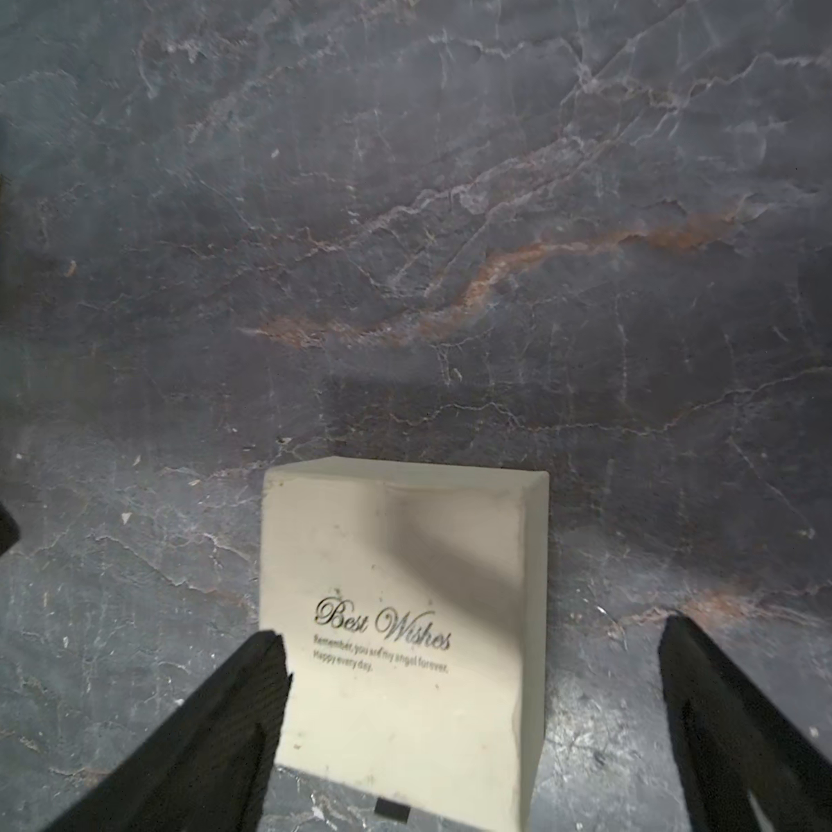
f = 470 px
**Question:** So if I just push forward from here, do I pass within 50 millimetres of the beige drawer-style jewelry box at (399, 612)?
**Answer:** yes

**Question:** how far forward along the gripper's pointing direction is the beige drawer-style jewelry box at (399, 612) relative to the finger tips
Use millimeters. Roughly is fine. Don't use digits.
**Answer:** twenty-four millimetres

